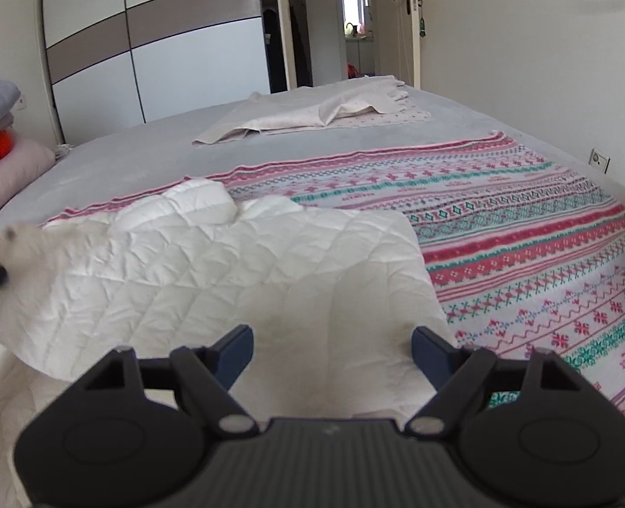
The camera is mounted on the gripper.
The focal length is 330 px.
<question>Does pixel (291, 135) appear closer to the camera than pixel (322, 77) in this picture? (Y/N)</question>
<answer>Y</answer>
<question>which is deeper pixel (334, 123) or pixel (377, 22)</question>
<answer>That's pixel (377, 22).</answer>
<question>What's the depth of pixel (251, 267) in this frame? Round it.</question>
<answer>The camera is 22 cm from pixel (251, 267).</answer>
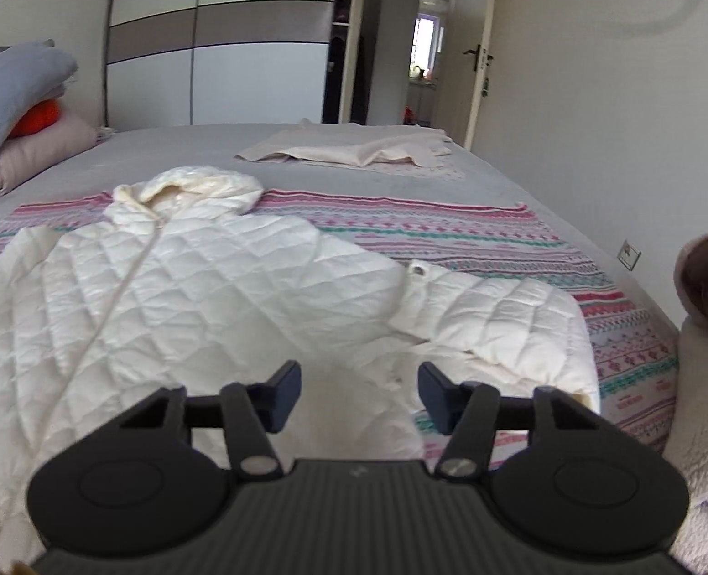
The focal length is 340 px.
<question>Does pixel (332, 282) appear closer to the camera than pixel (353, 331) in this picture? (Y/N)</question>
<answer>N</answer>
<question>which is deeper pixel (343, 390) or pixel (437, 26)</question>
<answer>That's pixel (437, 26).</answer>
<question>What's the depth of pixel (166, 254) in this frame? Round it.</question>
<answer>The camera is 34 cm from pixel (166, 254).</answer>
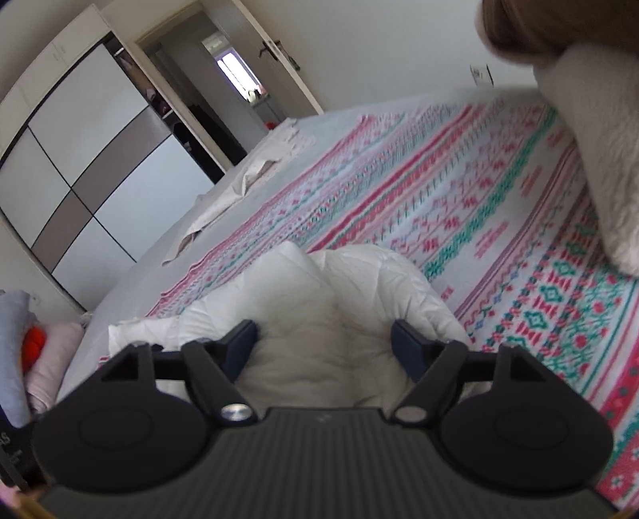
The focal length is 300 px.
<question>Does pixel (365, 78) appear closer to the camera than pixel (435, 400) in this picture? (Y/N)</question>
<answer>N</answer>
<question>which is deeper pixel (81, 170) or pixel (308, 14)</question>
<answer>That's pixel (81, 170).</answer>
<question>What's the depth of pixel (273, 73) in this frame? Round it.</question>
<answer>The camera is 194 cm from pixel (273, 73).</answer>
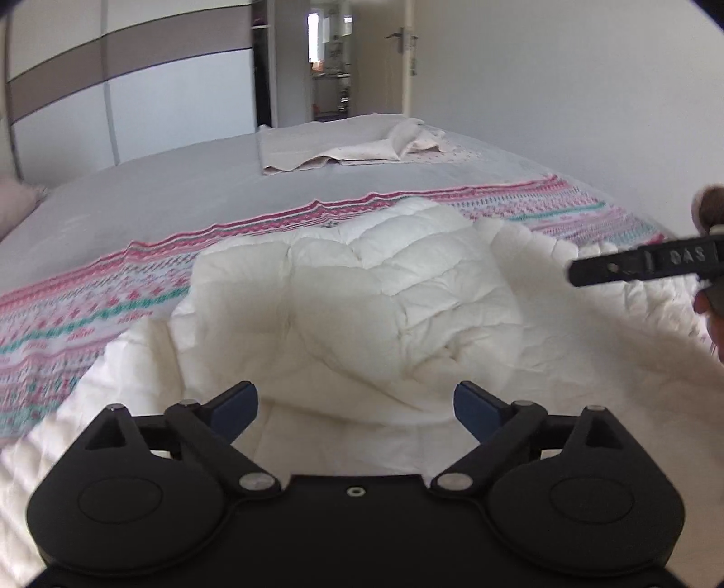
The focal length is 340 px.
<question>Does pixel (564, 400) appear closer to the camera than pixel (210, 135) in this picture? (Y/N)</question>
<answer>Y</answer>
<question>which is deeper pixel (323, 287) or pixel (442, 486)</question>
<answer>That's pixel (323, 287).</answer>
<question>What's the depth of pixel (518, 267) in this frame? Round it.</question>
<answer>The camera is 31 cm from pixel (518, 267).</answer>
